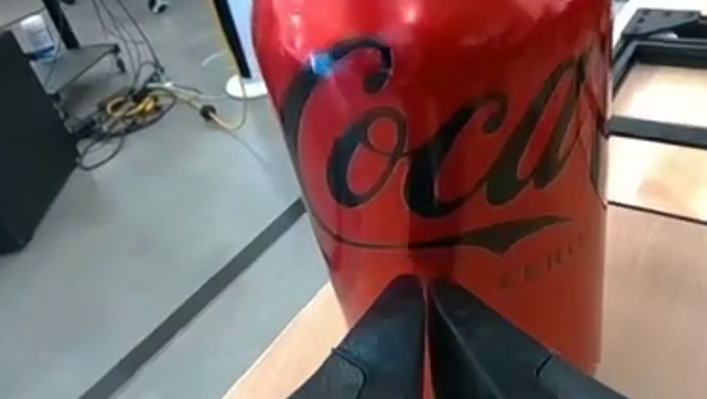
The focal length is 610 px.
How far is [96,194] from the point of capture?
2.22m

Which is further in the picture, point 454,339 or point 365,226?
point 365,226

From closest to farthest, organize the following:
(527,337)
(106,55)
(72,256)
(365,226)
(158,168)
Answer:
1. (527,337)
2. (365,226)
3. (72,256)
4. (158,168)
5. (106,55)

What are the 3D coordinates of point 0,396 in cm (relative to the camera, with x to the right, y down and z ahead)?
(-88.2, 49.2, 153.7)

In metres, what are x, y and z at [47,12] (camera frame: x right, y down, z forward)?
(-1.543, -0.947, 3.090)

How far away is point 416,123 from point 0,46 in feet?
7.91

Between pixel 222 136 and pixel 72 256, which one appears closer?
pixel 72 256

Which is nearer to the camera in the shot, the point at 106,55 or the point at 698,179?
the point at 698,179

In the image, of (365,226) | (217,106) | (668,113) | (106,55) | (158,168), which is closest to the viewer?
(365,226)

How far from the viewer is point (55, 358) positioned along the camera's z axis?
5.281ft

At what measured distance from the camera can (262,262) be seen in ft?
5.75

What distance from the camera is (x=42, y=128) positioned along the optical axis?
7.391 feet

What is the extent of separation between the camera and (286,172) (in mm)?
2089

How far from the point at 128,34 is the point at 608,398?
3.70 m

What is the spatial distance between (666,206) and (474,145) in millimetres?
370

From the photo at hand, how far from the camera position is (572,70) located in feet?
0.31

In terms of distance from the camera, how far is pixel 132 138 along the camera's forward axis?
2.52 meters

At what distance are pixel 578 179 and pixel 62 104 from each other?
3.06 metres

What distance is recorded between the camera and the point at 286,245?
1791mm

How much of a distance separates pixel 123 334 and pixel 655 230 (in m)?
1.64

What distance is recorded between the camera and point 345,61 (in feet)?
0.30

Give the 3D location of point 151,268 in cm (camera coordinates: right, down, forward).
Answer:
(-60.0, 20.4, 182.5)

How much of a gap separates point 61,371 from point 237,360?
477 mm
